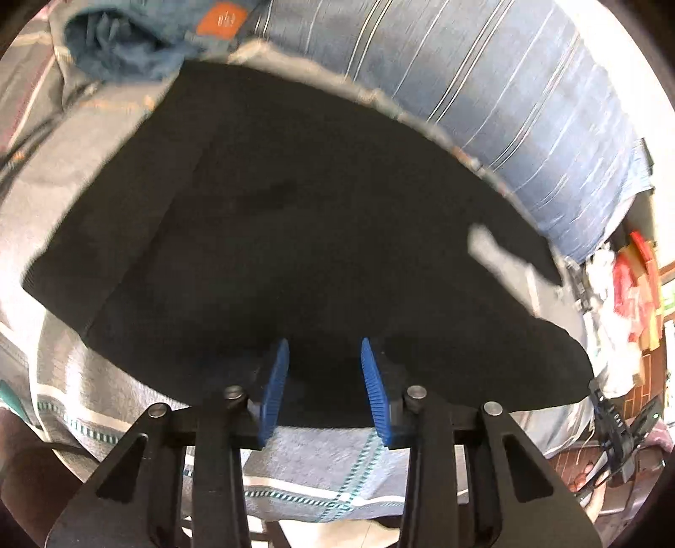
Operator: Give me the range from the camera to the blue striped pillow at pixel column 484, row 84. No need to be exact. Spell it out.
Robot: Twenty-seven centimetres.
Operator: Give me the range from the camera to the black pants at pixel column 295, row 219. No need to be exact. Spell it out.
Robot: Sixteen centimetres.
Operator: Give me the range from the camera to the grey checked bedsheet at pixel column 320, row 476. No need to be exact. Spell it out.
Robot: Thirteen centimetres.
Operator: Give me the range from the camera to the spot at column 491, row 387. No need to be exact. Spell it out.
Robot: Eighteen centimetres.
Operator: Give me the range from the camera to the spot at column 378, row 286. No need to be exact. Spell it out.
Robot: Seventeen centimetres.
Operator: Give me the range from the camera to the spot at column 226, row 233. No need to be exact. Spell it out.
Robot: Fourteen centimetres.
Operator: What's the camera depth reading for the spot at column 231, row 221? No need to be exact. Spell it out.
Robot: Fourteen centimetres.
